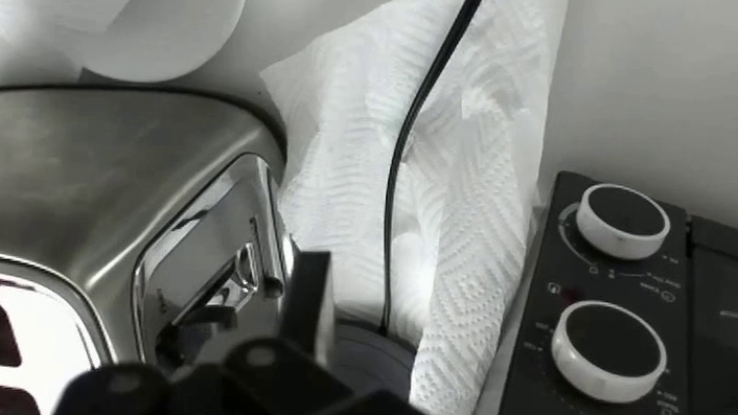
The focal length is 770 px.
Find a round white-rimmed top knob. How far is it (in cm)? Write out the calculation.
Pixel: (609, 352)
Edges: (557, 324), (657, 381)
Span in the image = sqrt((657 - 557)**2 + (381 - 324)**2) = 115 px
Physical span ~ 4.1 cm
Depth = focal length * physical span / span in the image = 770 * 4.1 / 115 = 27.5 cm
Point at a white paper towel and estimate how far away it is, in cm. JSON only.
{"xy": [344, 86], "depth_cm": 41.4}
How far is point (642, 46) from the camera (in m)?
0.400
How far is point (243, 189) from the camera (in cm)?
42.8
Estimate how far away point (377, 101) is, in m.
0.439
